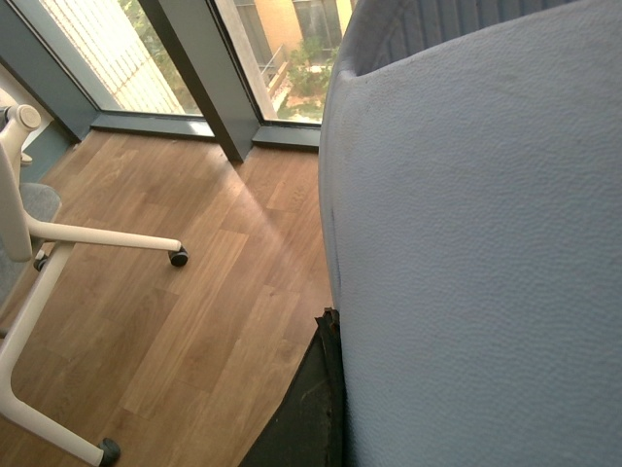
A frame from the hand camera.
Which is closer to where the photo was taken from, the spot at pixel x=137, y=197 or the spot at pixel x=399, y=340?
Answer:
the spot at pixel x=399, y=340
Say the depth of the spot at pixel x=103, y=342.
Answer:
roughly 980 mm
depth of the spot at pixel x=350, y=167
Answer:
roughly 77 mm
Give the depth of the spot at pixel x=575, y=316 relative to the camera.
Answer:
roughly 60 mm
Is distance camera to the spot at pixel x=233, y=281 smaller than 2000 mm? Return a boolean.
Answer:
true
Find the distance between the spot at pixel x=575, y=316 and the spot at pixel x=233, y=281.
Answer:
roughly 962 mm
